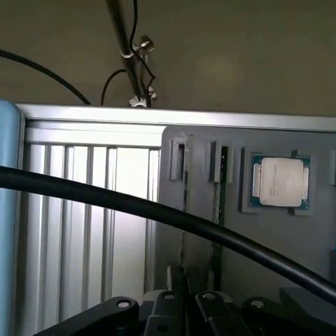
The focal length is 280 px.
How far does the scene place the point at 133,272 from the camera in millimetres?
257

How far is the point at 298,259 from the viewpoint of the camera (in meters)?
0.254

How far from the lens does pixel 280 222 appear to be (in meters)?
0.255

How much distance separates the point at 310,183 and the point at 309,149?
1.32 inches

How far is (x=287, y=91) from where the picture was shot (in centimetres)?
116.5

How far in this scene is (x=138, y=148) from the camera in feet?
0.857

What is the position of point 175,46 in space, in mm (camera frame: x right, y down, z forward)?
(33, -507, 1153)

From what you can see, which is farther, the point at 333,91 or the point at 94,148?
the point at 333,91

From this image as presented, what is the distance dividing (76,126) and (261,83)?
107.0cm

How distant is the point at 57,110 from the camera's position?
0.255 m

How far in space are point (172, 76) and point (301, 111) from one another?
0.562 metres

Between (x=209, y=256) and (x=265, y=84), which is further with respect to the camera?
(x=265, y=84)

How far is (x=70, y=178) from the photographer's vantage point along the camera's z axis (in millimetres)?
258

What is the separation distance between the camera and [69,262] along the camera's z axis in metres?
0.254

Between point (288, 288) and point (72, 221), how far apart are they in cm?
21.0

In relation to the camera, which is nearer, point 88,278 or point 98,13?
point 88,278

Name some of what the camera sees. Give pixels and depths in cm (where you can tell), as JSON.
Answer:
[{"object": "grey tray", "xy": [301, 148], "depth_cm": 25.7}, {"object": "ribbed metal table", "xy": [86, 210], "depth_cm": 25.7}, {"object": "CPU", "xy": [279, 182], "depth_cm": 24.1}, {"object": "beige wall", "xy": [252, 55], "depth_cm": 116.7}, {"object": "thick black cable", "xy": [148, 210]}, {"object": "ram", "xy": [220, 197], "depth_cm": 24.9}]

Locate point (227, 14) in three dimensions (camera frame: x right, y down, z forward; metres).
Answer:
(0.253, -0.648, 1.172)
